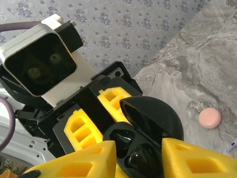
approach-axis distance from the gripper tips to the pink disc located at (210, 118) ... 27.3 cm
sideways alignment to the pink disc located at (210, 118) ... right: 15.9 cm
planar end effector move to the seated earbud located at (145, 161) ... right: 0.3 cm, down: 0.7 cm
the seated earbud located at (145, 161) distance from viewpoint ... 9.5 cm
